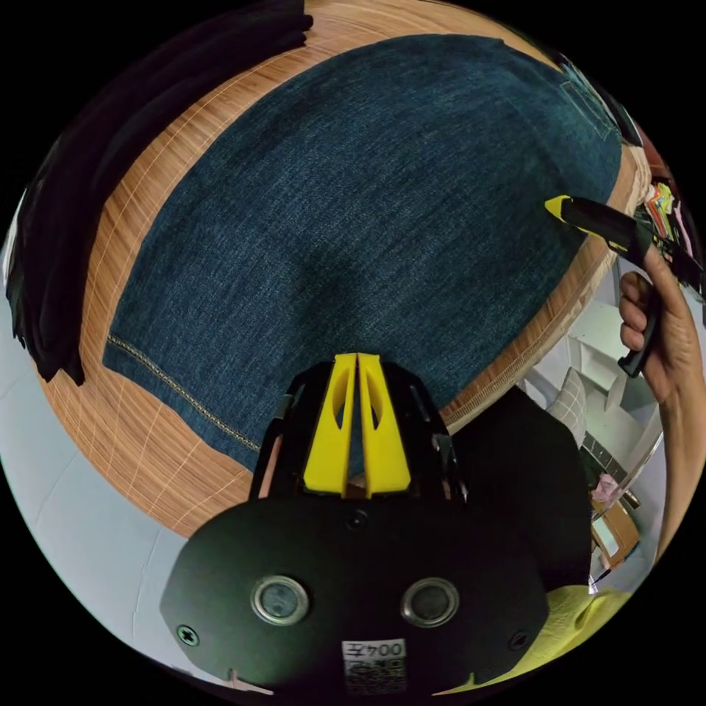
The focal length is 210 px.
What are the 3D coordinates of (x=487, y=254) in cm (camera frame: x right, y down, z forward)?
(12.4, -9.9, 15.7)

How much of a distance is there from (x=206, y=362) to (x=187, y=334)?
0.037 meters

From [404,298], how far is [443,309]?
0.038 metres

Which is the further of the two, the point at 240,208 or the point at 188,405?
the point at 188,405

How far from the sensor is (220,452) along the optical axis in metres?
0.225

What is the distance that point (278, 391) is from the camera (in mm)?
206

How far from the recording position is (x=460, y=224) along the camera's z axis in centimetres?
14.9

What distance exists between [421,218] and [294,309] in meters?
0.137

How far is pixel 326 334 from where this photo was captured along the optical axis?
0.188m

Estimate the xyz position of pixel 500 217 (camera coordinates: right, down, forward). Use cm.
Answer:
(14.1, -13.8, 14.3)

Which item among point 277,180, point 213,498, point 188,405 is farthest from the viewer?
point 213,498

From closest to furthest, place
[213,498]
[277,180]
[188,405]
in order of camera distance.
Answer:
[277,180]
[188,405]
[213,498]

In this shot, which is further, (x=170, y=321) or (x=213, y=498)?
(x=213, y=498)

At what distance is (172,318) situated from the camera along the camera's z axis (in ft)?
0.531

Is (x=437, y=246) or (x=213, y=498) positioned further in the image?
(x=213, y=498)

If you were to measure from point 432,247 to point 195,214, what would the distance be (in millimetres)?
216

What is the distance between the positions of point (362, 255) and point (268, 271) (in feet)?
0.271

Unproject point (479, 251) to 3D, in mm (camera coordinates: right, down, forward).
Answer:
(116, -100, 157)

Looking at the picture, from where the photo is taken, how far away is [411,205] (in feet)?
0.474

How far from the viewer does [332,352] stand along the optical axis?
0.641 ft

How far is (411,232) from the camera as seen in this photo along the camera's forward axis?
15.3cm

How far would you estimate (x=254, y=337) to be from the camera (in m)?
0.184

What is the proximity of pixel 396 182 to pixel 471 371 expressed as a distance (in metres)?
0.194
